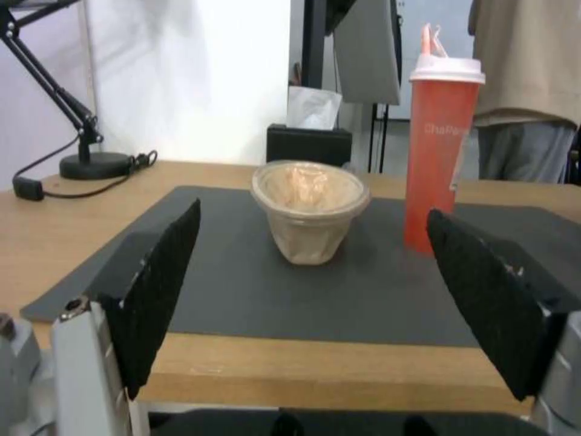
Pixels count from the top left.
Camera-to-pixel (396, 334) range? About 10 in.
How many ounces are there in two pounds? There are 32 ounces in two pounds.
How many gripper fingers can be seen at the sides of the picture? There are two gripper fingers.
Which of the light-wood table near (303, 375) and pixel (353, 108) is at the greater distance from the camera? Pixel (353, 108).
Between pixel (375, 119) and pixel (494, 39), which is at greater depth? Pixel (375, 119).
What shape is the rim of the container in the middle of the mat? Round
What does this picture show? A robot gripper faces a wooden table with a dark mat holding a tan bowl and a tall red cup, with a black lamp base, a tissue box and part of a person behind them.
